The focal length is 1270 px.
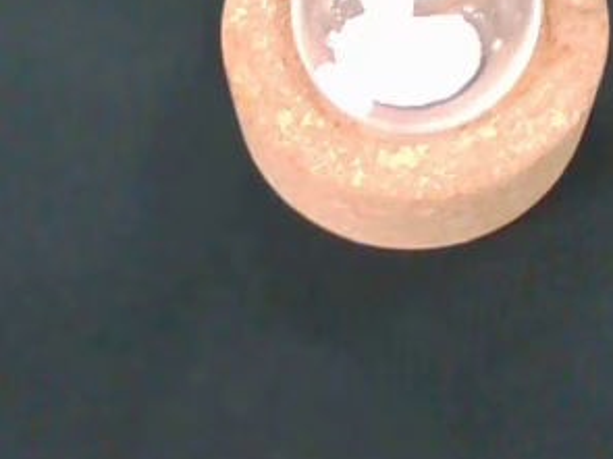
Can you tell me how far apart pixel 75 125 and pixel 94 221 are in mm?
24

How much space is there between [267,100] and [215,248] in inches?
1.47

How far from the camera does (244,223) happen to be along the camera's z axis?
0.914 ft

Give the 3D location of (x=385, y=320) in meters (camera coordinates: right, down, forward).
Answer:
(0.017, 0.019, 0.269)

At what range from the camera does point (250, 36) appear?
0.26m

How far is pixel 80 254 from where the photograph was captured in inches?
10.95

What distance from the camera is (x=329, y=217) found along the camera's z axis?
0.888 feet

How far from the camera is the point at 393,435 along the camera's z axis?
10.28 inches

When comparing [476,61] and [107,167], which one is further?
[107,167]

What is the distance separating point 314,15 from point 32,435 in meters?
0.10

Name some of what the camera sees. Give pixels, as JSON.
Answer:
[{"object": "cork ring", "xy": [406, 136]}]

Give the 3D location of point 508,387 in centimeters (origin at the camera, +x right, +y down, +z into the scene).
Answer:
(4.2, 3.3, 26.3)

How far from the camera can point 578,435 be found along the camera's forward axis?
259 millimetres

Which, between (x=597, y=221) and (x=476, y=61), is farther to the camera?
(x=597, y=221)

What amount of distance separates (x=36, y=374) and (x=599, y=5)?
0.14 m

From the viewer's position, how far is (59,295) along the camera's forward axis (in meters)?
0.28

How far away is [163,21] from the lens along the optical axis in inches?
11.67
